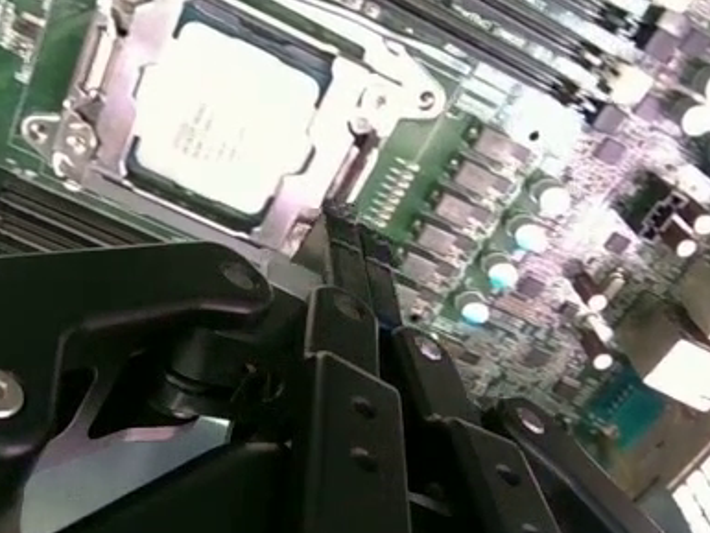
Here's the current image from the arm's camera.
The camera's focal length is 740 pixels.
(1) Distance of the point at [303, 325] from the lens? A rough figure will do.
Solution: Roughly 11 centimetres from the viewpoint.
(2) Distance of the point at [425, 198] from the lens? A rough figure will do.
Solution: Roughly 22 centimetres from the viewpoint.
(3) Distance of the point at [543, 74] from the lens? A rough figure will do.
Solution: Roughly 20 centimetres from the viewpoint.
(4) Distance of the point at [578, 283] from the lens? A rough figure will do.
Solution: Roughly 23 centimetres from the viewpoint.
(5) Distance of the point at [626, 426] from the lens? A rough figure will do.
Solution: Roughly 25 centimetres from the viewpoint.
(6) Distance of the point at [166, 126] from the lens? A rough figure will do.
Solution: Roughly 20 centimetres from the viewpoint.
